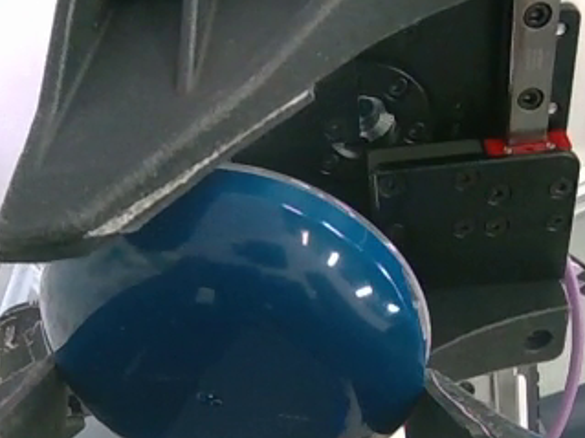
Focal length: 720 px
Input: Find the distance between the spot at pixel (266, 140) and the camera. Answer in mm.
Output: 186 mm
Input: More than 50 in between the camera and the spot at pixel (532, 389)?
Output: No
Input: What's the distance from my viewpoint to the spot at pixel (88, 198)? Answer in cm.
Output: 9.6 cm
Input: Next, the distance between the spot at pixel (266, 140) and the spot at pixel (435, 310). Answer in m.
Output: 0.065 m
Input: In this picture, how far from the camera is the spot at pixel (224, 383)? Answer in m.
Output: 0.116 m
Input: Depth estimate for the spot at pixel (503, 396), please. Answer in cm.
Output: 79.5 cm
